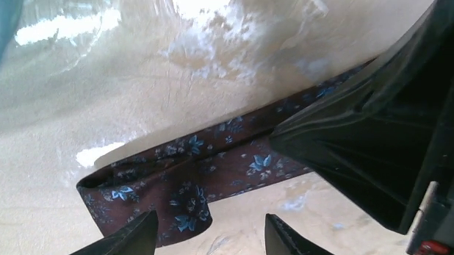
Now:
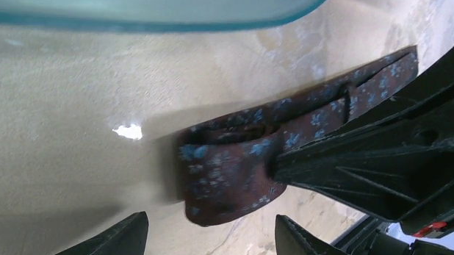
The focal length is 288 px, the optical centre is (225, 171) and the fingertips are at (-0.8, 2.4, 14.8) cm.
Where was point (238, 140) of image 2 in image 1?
[141, 177]
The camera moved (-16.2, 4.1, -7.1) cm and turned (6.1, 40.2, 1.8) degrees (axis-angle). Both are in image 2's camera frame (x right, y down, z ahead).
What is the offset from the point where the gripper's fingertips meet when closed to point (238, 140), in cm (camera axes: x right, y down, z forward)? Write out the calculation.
Same point in image 1: (141, 177)
Lens distortion: small
Without the rotation = (141, 177) rotated by (-6.1, -40.2, -1.8) degrees = (-213, 235)
Shift in x = -213 - 238 = -451 px
Pixels from centre = -213 - 225 = -438 px
Depth = (focal length × move right - pixels from centre × move ahead) / shift = (288 × (-16.2) - (-438) × (-7.1)) / (-451) = (-4665.6 - 3109.8) / (-451) = -7775.4 / (-451) = 17.2 cm
Right of the camera = (x - centre x) × depth / focal length = (238 - 225) × 17.2 / 288 = 0.8 cm
Down from the camera = (y - centre y) × depth / focal length = (140 - 171) × 17.2 / 288 = -1.9 cm
Offset = (right, down, depth) - fingertips = (0.8, -1.9, 17.2) - (-0.8, 2.4, 14.8) = (1.6, -4.3, 2.4) cm
Between the fingers? no
